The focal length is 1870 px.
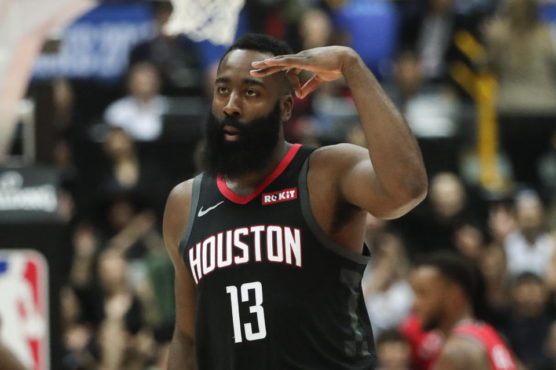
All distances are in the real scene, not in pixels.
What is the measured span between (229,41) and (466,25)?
13.8m

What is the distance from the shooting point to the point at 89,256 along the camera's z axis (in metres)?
19.3

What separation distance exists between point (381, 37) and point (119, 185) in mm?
5982

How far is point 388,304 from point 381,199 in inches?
481

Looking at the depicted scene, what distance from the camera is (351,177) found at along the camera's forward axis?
21.6 feet

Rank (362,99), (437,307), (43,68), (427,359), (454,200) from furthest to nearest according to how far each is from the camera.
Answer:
(43,68) → (454,200) → (427,359) → (437,307) → (362,99)

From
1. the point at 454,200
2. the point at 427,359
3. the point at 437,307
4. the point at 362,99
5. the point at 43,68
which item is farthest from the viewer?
the point at 43,68

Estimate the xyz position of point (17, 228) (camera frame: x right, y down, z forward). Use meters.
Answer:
(-1.67, 0.28, 11.99)

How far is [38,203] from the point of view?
12156 mm

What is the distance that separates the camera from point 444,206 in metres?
20.1

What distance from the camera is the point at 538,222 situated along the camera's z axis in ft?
66.4

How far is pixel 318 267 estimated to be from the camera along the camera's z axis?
22.1ft

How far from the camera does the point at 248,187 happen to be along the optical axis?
7.21m

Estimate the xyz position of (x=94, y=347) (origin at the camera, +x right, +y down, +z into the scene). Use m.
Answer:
(-1.75, 1.56, 17.86)

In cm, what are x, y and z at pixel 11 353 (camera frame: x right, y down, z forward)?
(-109, 69, 765)

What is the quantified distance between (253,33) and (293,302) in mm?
1271

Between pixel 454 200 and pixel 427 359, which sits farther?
pixel 454 200

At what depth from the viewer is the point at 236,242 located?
689 cm

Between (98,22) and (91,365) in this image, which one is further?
(98,22)

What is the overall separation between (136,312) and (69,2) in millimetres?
5572

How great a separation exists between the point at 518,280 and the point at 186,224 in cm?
1164

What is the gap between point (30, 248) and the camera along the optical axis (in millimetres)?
11977
